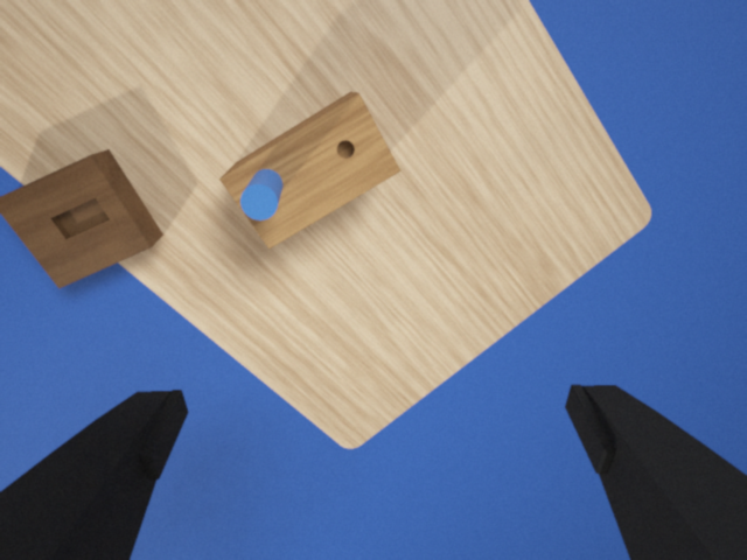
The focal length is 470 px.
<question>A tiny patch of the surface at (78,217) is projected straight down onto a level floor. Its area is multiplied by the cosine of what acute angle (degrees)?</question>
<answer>approximately 0°</answer>
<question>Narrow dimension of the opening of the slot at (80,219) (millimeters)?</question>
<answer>approximately 14mm</answer>
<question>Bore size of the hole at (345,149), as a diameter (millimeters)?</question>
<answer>approximately 9mm</answer>
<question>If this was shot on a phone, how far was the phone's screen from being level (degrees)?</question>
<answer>approximately 23°</answer>
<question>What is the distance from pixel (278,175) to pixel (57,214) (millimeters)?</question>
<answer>approximately 136mm</answer>
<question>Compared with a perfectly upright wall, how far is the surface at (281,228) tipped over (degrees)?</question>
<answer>approximately 90°</answer>
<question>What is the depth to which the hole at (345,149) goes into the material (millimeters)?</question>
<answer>approximately 8mm</answer>
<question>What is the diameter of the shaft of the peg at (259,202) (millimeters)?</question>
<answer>approximately 16mm</answer>
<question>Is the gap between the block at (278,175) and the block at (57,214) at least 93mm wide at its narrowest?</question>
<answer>no</answer>
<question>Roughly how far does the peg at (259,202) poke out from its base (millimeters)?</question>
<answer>approximately 42mm</answer>
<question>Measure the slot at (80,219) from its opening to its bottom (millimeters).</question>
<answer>approximately 6mm</answer>
